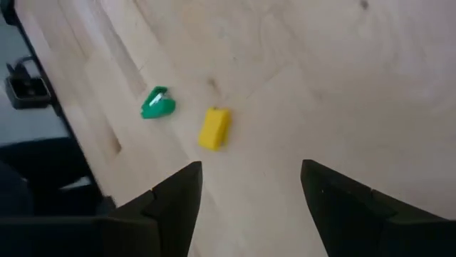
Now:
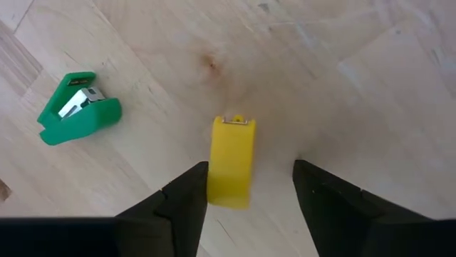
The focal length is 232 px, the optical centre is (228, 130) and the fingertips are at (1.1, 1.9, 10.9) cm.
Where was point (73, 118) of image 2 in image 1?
[154, 106]
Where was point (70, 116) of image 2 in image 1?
[153, 105]
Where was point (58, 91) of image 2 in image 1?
[150, 94]
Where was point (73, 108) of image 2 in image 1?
[155, 102]
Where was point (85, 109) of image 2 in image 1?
[159, 102]
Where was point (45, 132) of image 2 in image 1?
[143, 112]
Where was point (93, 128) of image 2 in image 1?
[162, 112]
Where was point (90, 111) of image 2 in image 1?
[161, 103]
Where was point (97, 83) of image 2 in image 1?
[167, 92]
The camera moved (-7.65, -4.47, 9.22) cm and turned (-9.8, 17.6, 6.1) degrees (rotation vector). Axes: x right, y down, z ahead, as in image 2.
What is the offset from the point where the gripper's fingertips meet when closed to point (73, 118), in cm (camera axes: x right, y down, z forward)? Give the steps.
In image 1: (154, 106)
Lens distortion: small
With the camera's turn undone = (154, 106) rotated by (9.8, -17.6, -6.1) degrees = (54, 71)
Parallax in y = 71 − 118 = -47 px
Pixels from centre = 71 − 130 = -59 px
Depth = (focal length × move down − pixels from centre × move ahead) ÷ parallax = (232 × (-4.47) − (-59) × 9.22) ÷ (-47) = (-1037.04 − (-543.98)) ÷ (-47) = -493.06 ÷ (-47) = 10.5 cm
Right of the camera = (x − centre x) × depth ÷ focal length = (73 − 228) × 10.5 ÷ 232 = -7.0 cm
Down from the camera = (y − centre y) × depth ÷ focal length = (118 − 130) × 10.5 ÷ 232 = -0.5 cm
Offset = (right, down, depth) − fingertips = (-7.0, -0.5, 10.5) − (1.1, 1.9, 10.9) = (-8.1, -2.4, -0.4) cm
Is that point where the fingertips would close? no
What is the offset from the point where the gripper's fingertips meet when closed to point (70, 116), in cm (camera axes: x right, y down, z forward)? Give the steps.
In image 1: (153, 105)
Lens distortion: small
With the camera's turn undone = (153, 105) rotated by (9.8, -17.6, -6.1) degrees = (52, 70)
Parallax in y = 70 − 116 = -46 px
Pixels from centre = 70 − 130 = -60 px
Depth = (focal length × move down − pixels from centre × move ahead) ÷ parallax = (232 × (-4.47) − (-60) × 9.22) ÷ (-46) = (-1037.04 − (-553.2)) ÷ (-46) = -483.84 ÷ (-46) = 10.5 cm
Right of the camera = (x − centre x) × depth ÷ focal length = (70 − 228) × 10.5 ÷ 232 = -7.2 cm
Down from the camera = (y − centre y) × depth ÷ focal length = (116 − 130) × 10.5 ÷ 232 = -0.6 cm
Offset = (right, down, depth) − fingertips = (-7.2, -0.6, 10.5) − (1.1, 1.9, 10.9) = (-8.3, -2.5, -0.4) cm
Is that point where the fingertips would close? no
